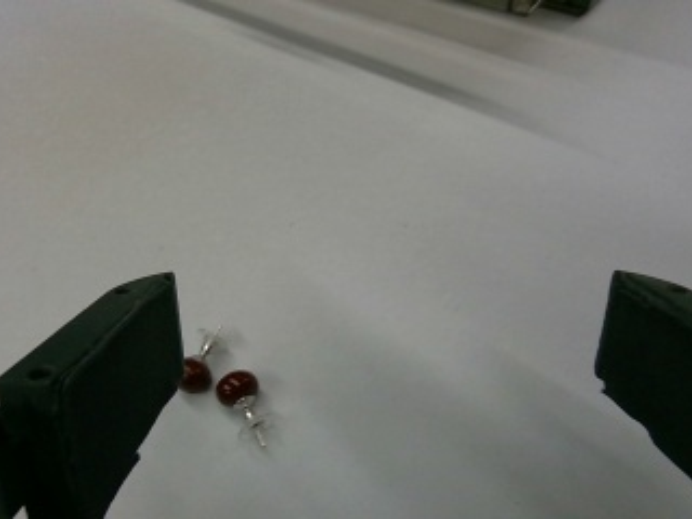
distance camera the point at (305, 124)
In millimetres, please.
193 mm

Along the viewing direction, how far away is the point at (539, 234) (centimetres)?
14.9 cm

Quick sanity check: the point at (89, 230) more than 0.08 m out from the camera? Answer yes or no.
yes

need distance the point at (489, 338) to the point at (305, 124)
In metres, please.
0.114 m

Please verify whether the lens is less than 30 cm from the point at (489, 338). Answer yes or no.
yes

